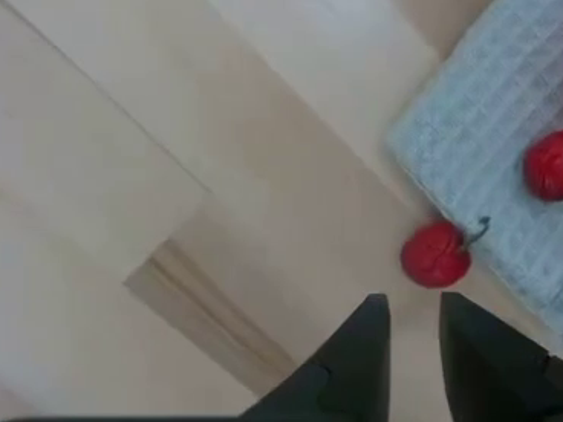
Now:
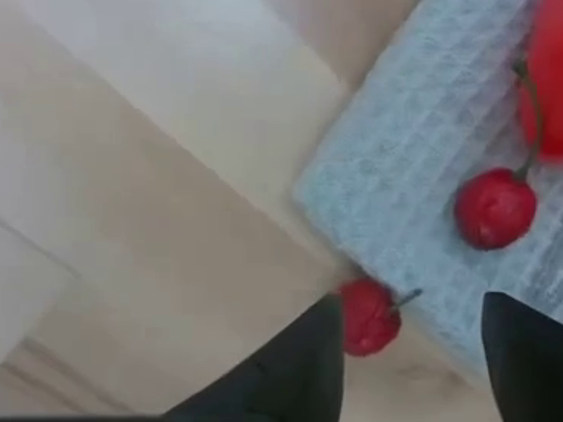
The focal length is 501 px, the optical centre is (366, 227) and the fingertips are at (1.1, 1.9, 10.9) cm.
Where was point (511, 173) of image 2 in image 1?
out of view
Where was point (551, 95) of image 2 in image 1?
out of view
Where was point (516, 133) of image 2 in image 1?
out of view
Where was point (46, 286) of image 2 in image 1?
[186, 198]
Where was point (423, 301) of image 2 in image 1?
[490, 239]
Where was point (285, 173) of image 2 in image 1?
[380, 122]
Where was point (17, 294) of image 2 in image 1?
[167, 203]
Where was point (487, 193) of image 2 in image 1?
[553, 149]
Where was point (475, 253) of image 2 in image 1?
[539, 203]
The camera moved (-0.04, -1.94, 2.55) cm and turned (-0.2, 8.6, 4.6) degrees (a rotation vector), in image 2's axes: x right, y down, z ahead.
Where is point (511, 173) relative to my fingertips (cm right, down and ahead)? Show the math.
Same point in image 1: out of view, so can't triangulate
Depth ~ 13.8 cm
Right of the camera = (x - centre x) * depth / focal length = (511 - 366) * 13.8 / 501 = 4.0 cm
Down from the camera = (y - centre y) * depth / focal length = (173 - 227) * 13.8 / 501 = -1.5 cm
From the fingertips = (right, down, depth) - fingertips = (4.0, -1.5, 13.8) - (1.1, 1.9, 10.9) = (2.9, -3.4, 2.9) cm
Would closing now pinch that exact spot? no
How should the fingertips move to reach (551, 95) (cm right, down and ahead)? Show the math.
Same point in image 1: out of view, so can't triangulate
Depth ~ 12.4 cm
Right of the camera = (x - centre x) * depth / focal length = (551 - 366) * 12.4 / 501 = 4.6 cm
Down from the camera = (y - centre y) * depth / focal length = (95 - 227) * 12.4 / 501 = -3.3 cm
From the fingertips = (right, down, depth) - fingertips = (4.6, -3.3, 12.4) - (1.1, 1.9, 10.9) = (3.5, -5.2, 1.5) cm
Would closing now pinch that exact spot? no
